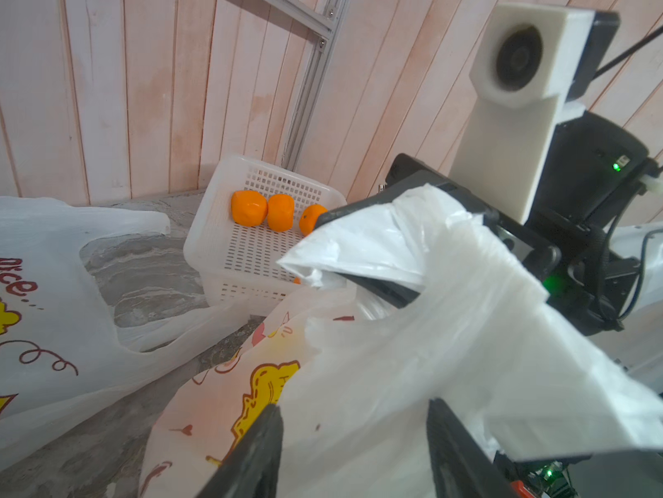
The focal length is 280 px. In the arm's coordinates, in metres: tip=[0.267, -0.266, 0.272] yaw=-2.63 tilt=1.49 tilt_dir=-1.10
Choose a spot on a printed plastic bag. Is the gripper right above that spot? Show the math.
Printed plastic bag: pixel (50, 365)
Going straight down, the gripper lands: below the image
Offset right in the image ≈ -0.214 m
Offset up in the image ≈ 0.115 m
Image right, in the arm's axes = (cos(yaw), sin(yaw)) = (cos(-2.63), sin(-2.63)) = (-0.872, -0.490)
Image up, in the arm's axes = (-sin(yaw), cos(yaw)) = (0.490, -0.872)
Move = offset right × image right + offset up × image up = -0.214 × (-0.872, -0.490) + 0.115 × (0.490, -0.872) = (0.243, 0.005) m
Goal = tip + move = (0.267, -0.266) + (0.243, 0.005) = (0.510, -0.261) m
Length of the move = √(0.243² + 0.005²) = 0.243 m
Lined up (within 0.02 m)? 0.243 ≥ 0.02, so no
